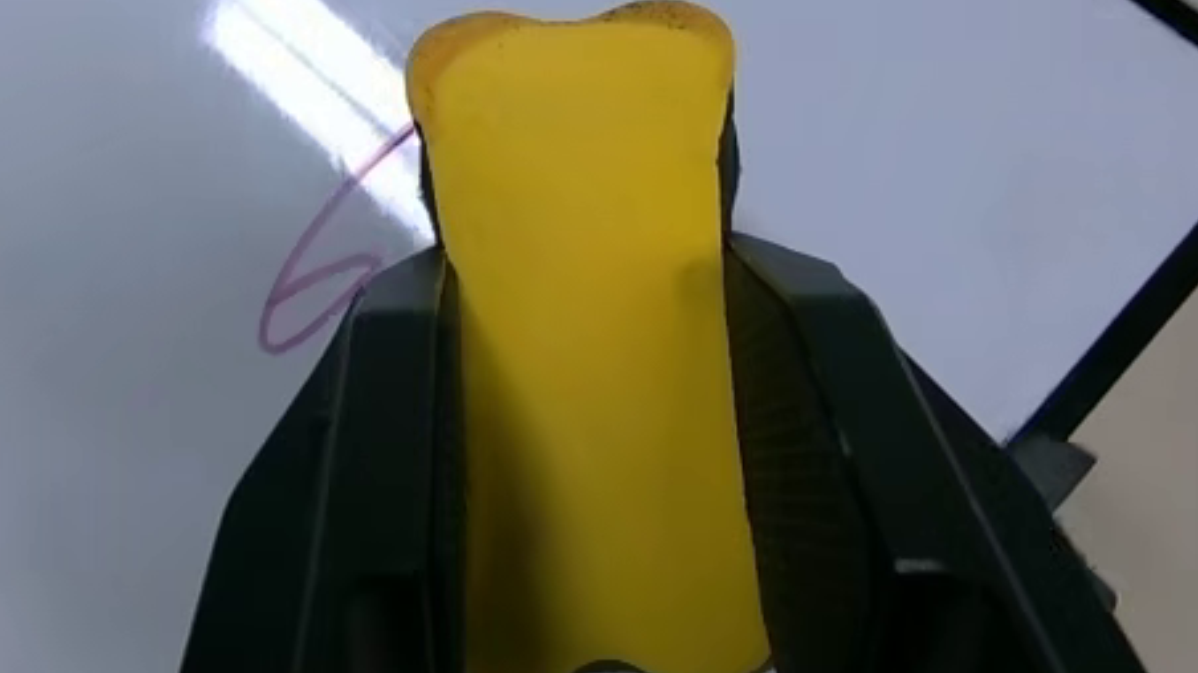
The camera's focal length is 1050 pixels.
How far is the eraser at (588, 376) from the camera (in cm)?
9.8
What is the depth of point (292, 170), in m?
0.159
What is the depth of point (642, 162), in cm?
9.9
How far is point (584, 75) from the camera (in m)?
0.102
